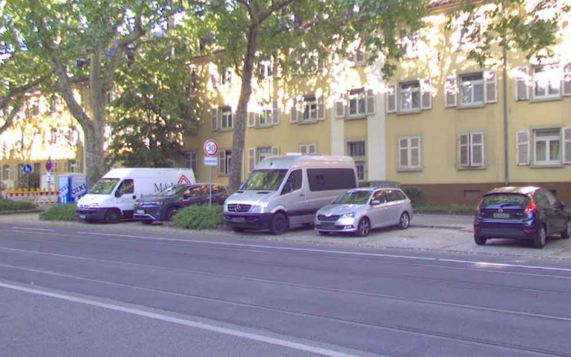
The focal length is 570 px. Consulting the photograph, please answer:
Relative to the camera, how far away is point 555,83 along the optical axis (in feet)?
85.4

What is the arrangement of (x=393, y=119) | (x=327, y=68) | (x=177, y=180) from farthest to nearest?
(x=327, y=68), (x=393, y=119), (x=177, y=180)

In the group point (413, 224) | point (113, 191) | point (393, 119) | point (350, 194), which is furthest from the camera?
point (393, 119)

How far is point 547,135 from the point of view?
86.2 ft

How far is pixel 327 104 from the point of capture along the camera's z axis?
1318 inches

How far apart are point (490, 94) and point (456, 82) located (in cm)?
191

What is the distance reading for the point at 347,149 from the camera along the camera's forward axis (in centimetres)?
3261

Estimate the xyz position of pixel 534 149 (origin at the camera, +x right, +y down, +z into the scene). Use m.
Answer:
(11.47, -1.29, 26.22)

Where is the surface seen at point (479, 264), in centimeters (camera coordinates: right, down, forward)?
(349, 150, 1032)

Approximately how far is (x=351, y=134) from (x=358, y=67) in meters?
3.62

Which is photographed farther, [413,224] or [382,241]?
[413,224]

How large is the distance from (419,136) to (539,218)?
16195mm

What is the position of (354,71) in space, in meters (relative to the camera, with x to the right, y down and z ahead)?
(3.92, -5.85, 32.20)

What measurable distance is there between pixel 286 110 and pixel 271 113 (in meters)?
1.10

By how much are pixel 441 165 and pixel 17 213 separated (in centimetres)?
2462

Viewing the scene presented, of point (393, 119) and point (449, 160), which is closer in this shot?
point (449, 160)

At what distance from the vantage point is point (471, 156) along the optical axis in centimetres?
2776

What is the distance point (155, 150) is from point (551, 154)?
24575mm

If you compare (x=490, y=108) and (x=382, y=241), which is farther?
(x=490, y=108)

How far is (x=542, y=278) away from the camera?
880 cm

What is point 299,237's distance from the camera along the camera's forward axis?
18046mm

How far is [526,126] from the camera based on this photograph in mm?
26345

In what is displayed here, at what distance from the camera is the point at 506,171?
88.3 feet
